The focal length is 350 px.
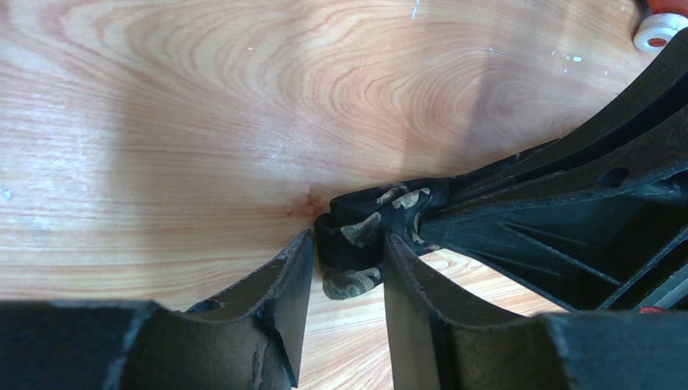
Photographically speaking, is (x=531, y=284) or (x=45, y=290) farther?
(x=531, y=284)

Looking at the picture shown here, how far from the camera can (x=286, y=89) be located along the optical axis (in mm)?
133

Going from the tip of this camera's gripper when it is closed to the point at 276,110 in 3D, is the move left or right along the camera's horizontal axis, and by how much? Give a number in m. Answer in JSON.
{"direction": "left", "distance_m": 0.027}

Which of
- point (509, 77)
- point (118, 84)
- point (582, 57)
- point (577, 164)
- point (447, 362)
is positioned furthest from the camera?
point (582, 57)

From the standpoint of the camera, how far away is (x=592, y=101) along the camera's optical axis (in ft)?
0.787

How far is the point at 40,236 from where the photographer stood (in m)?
0.106

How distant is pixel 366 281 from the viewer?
14.8 centimetres

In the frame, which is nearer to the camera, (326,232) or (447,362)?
(447,362)

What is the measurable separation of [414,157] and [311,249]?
6.9cm

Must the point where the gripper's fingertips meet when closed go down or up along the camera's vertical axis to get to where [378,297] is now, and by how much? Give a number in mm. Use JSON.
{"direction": "down", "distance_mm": 35}

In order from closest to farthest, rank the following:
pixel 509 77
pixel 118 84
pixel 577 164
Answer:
pixel 118 84 < pixel 577 164 < pixel 509 77

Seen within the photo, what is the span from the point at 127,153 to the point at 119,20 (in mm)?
39

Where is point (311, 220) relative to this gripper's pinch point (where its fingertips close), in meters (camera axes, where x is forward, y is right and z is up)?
(0.003, -0.015, 0.008)

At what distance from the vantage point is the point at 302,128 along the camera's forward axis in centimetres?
14.0

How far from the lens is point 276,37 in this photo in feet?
0.414

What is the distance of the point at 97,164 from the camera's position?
10.9 cm

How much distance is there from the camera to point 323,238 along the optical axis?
0.145m

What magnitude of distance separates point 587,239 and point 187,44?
0.166 metres

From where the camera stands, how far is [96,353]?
0.104ft

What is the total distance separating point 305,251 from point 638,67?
0.965 feet

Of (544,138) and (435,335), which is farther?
(544,138)

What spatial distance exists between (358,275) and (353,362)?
69 mm

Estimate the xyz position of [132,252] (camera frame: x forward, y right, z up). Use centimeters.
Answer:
(12.0, -7.5, -1.9)

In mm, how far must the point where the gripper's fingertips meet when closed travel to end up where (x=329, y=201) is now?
18

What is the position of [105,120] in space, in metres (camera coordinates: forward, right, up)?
(0.107, -0.075, 0.024)

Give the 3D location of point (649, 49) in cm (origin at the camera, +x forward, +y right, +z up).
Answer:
(24.6, 21.2, 10.5)

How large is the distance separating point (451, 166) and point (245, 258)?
114mm
